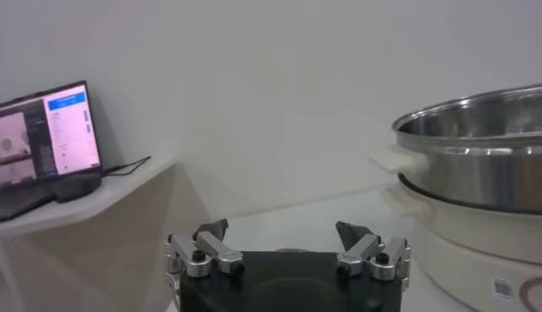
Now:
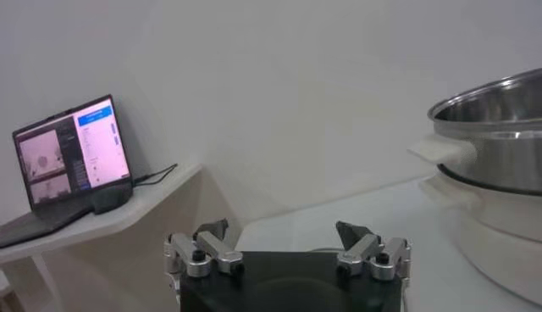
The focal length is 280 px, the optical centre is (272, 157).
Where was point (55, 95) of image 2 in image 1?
[25, 76]
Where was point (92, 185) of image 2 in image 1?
[59, 172]
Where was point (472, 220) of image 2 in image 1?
[425, 228]
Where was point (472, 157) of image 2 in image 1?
[424, 169]
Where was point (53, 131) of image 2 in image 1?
[21, 114]
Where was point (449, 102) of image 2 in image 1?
[412, 115]
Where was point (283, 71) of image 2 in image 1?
[263, 72]
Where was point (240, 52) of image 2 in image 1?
[222, 49]
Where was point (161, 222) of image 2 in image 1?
[130, 214]
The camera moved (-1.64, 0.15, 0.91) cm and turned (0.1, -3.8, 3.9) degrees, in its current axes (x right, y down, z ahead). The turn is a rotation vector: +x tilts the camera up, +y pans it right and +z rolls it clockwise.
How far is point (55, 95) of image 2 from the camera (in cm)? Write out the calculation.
Same point in image 1: (25, 76)
Lens distortion: small
Without the rotation = (25, 76) rotated by (-0.1, 3.8, -3.9) degrees = (52, 96)
Shift in x = 52 - 55 = -3 px, too small to triangulate
Estimated depth ≈ 79.0 cm
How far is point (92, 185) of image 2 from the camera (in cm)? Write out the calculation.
Same point in image 1: (59, 172)
Lens distortion: small
Without the rotation = (59, 172) rotated by (-0.1, 3.8, -3.9) degrees = (88, 185)
Shift in x = 88 - 92 = -4 px, too small to triangulate
Estimated depth ≈ 75.7 cm
